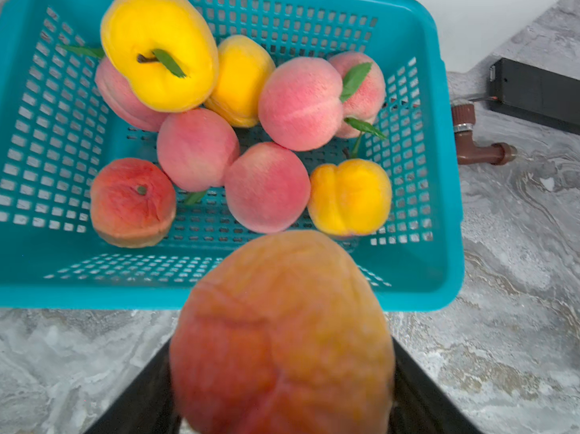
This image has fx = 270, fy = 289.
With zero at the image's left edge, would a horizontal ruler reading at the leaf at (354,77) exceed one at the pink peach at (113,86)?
yes

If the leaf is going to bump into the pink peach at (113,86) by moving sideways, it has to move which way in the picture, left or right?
left

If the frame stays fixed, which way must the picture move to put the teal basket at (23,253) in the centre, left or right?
right

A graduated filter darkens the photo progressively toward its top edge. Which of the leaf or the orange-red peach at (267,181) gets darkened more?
the leaf

